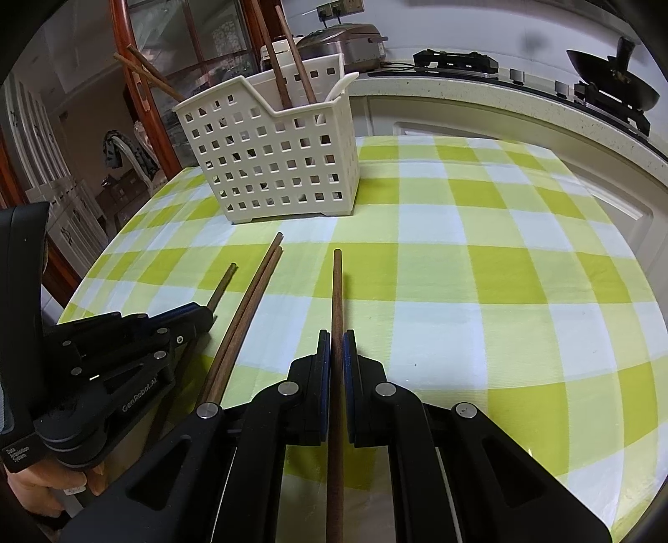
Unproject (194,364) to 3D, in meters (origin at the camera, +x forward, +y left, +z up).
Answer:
(0.156, 0.101, -0.063)

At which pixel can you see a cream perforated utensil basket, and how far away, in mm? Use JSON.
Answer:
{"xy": [271, 166], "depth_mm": 208}

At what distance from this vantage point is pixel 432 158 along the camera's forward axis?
11.87 inches

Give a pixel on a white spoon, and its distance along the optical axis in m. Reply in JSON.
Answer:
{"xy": [340, 90], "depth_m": 0.166}

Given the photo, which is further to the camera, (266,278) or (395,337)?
(266,278)

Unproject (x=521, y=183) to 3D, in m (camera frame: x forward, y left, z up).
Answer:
(0.236, -0.224, 0.112)

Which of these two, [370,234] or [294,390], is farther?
[370,234]

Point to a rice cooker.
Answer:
(346,39)

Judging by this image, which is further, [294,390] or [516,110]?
[516,110]

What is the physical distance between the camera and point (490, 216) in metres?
0.205

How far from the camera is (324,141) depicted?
0.186 meters

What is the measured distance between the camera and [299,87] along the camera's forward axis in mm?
209

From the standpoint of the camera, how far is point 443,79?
336 millimetres

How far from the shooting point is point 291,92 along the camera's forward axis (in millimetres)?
213

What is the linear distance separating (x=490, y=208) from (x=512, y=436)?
202mm

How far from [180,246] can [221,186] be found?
96mm

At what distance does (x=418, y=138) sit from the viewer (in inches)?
14.18

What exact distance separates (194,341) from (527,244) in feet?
0.920

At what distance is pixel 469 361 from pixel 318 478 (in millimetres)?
103

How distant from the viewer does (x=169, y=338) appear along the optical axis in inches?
4.99
